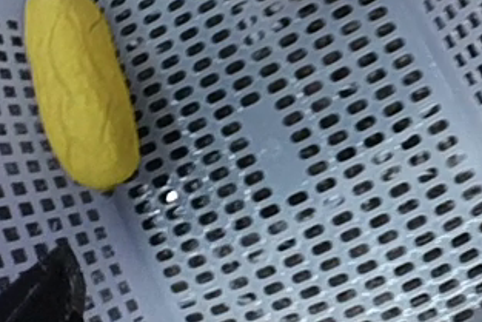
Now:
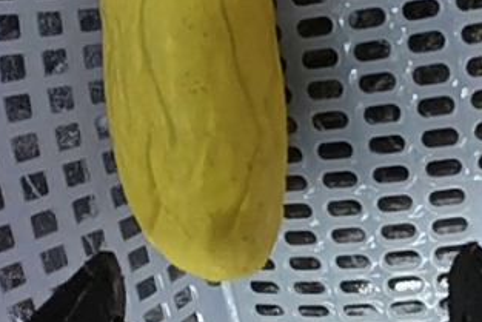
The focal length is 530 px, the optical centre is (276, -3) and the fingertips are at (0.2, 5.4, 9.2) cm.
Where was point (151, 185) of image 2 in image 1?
[63, 130]
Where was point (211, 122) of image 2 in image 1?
[85, 86]
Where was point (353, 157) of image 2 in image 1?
[175, 122]
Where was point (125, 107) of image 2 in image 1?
[46, 96]
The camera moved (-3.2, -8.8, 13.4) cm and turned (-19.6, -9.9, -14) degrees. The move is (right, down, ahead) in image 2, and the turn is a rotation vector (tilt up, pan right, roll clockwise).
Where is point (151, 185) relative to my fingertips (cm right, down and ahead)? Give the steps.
Same point in image 1: (63, 130)
Lens distortion: noticeable, but triangulation still works here
Corrected for the turn = (63, 130) rotated by (19.6, 9.9, 14) degrees = (163, -96)
Shift in y = -96 - 185 = -281 px
Pixels from centre = -96 - (-3) = -93 px
Depth = (focal length * move down - pixels from centre * move ahead) / shift = (530 * (-8.8) - (-93) * 13.4) / (-281) = (-4664 - (-1246.2)) / (-281) = -3417.8 / (-281) = 12.2 cm
Right of the camera ~ -3.0 cm
Down from the camera ~ 4.6 cm
From the fingertips = (right, down, depth) - fingertips = (-3.0, 4.6, 12.2) - (0.2, 5.4, 9.2) = (-3.2, -0.8, 3.0) cm
Between the fingers? no
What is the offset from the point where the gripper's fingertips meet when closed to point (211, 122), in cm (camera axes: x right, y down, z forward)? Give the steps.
Same point in image 1: (85, 86)
Lens distortion: noticeable, but triangulation still works here
Corrected for the turn = (85, 86) rotated by (19.6, 9.9, 14) degrees = (188, -132)
Shift in y = -132 - 122 = -254 px
Pixels from centre = -132 - (-3) = -129 px
Depth = (focal length * move down - pixels from centre * move ahead) / shift = (530 * (-8.8) - (-129) * 13.4) / (-254) = (-4664 - (-1728.6)) / (-254) = -2935.4 / (-254) = 11.6 cm
Right of the camera = (x - centre x) * depth / focal length = (211 - 276) * 11.6 / 530 = -1.4 cm
Down from the camera = (y - centre y) * depth / focal length = (122 - (-3)) * 11.6 / 530 = 2.7 cm
From the fingertips = (right, down, depth) - fingertips = (-1.4, 2.7, 11.6) - (0.2, 5.4, 9.2) = (-1.6, -2.7, 2.4) cm
Between the fingers? no
